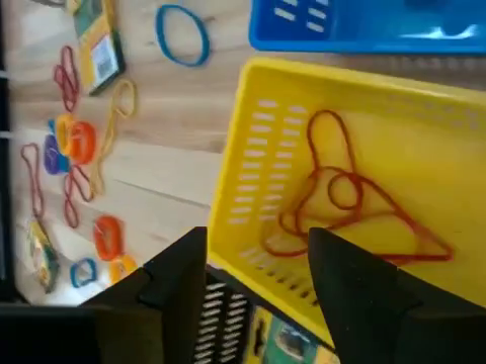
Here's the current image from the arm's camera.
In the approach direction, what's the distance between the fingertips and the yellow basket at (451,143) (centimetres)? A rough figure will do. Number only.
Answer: 6
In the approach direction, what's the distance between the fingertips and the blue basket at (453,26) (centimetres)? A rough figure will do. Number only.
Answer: 7
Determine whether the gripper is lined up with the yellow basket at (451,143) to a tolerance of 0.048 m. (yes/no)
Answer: No.
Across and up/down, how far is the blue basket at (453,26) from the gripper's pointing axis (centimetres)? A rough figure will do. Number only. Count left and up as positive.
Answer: (-10, 7)
